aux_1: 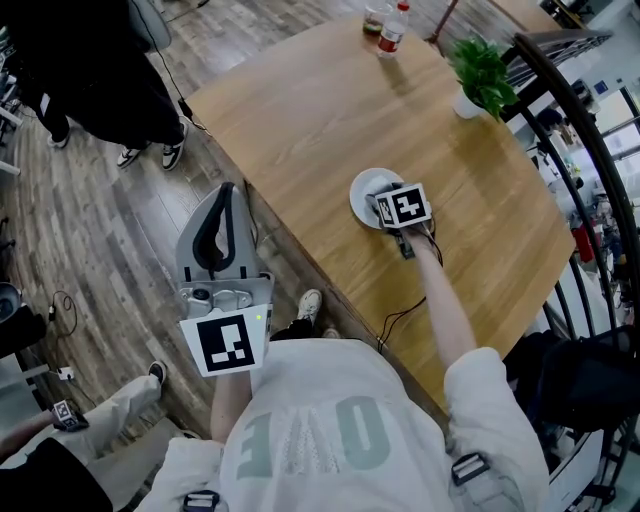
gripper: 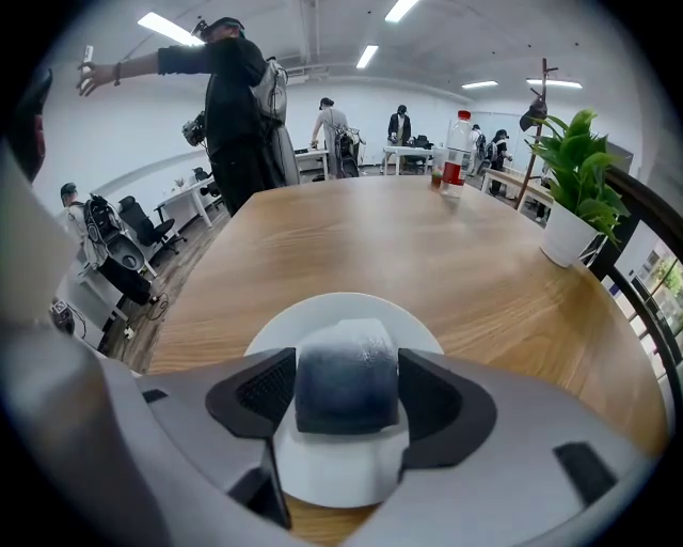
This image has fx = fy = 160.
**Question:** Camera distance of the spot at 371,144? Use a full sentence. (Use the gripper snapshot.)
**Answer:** In camera coordinates, the spot at 371,144 has a depth of 4691 millimeters.

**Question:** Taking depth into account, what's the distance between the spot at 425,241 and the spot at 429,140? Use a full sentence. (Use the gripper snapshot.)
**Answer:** A string stretched from the spot at 425,241 to the spot at 429,140 would measure 6990 millimeters.

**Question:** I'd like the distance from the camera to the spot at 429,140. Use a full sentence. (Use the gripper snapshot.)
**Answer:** The distance between the camera and the spot at 429,140 comes out to 4470 millimeters.

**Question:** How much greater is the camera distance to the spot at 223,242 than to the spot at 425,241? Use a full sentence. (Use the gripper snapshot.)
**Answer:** The distance from the camera to the spot at 223,242 exceeds that to the spot at 425,241 by 48 millimeters.

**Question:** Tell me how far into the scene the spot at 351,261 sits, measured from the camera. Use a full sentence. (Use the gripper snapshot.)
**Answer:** Measured from the camera, the spot at 351,261 is 215 millimeters away.

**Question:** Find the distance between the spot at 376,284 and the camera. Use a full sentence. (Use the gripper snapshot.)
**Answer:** The camera is separated from the spot at 376,284 by 183 millimeters.

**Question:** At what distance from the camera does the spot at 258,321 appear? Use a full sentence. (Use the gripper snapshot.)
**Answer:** The z-distance from the camera to the spot at 258,321 is 157 millimeters.

